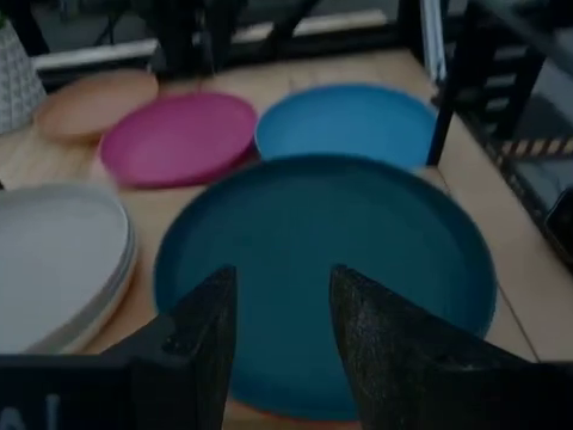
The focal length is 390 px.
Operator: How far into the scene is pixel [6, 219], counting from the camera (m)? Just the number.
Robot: 0.322
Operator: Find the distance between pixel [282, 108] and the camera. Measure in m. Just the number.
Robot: 0.492
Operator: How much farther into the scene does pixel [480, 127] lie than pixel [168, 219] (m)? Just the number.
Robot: 0.154
